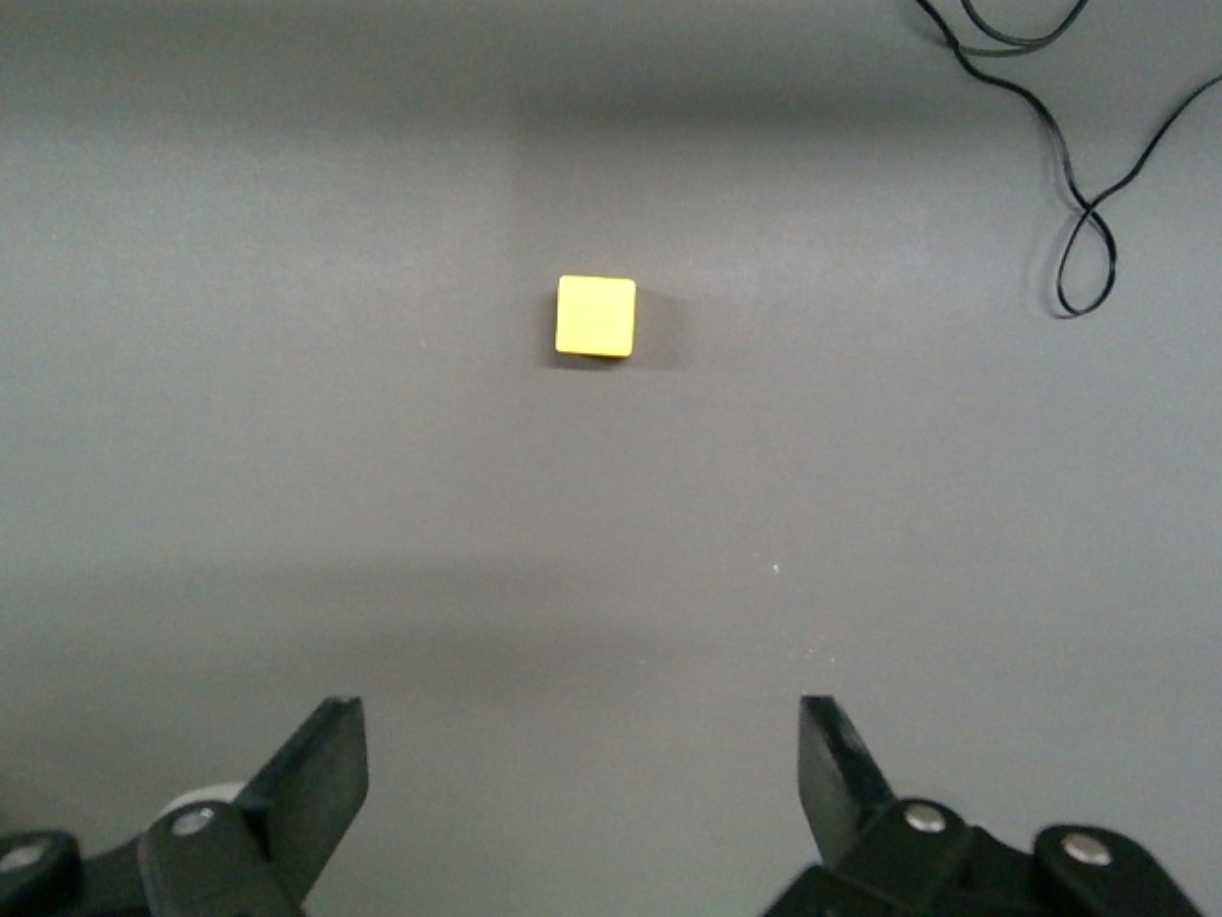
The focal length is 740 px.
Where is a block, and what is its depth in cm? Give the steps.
Location: (594, 316)
Opposite edges: (555, 314), (634, 319)
Size in pixels = √((634 − 555)² + (319 − 314)²) = 79 px
Actual size ≈ 5.2 cm
Depth = focal length × actual size / size in pixels = 740 × 5.2 / 79 = 48.7 cm
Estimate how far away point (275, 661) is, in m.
0.587
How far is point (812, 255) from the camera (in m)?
0.524
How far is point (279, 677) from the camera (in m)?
0.589
